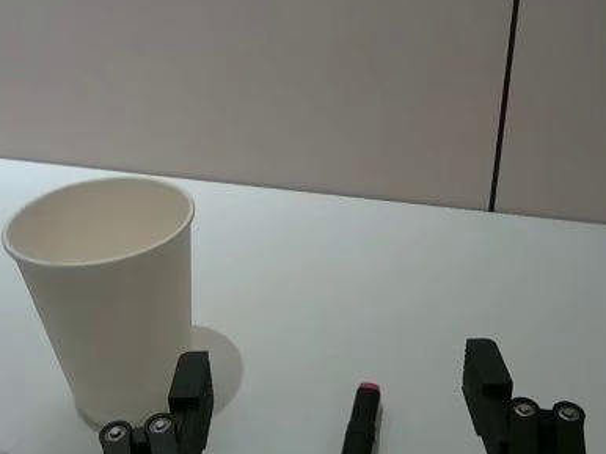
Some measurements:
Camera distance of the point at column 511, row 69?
Approx. 467 mm

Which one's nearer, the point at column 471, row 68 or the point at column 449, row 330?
The point at column 449, row 330

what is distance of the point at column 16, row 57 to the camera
Approx. 568 mm

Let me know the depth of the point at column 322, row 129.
Approx. 535 mm

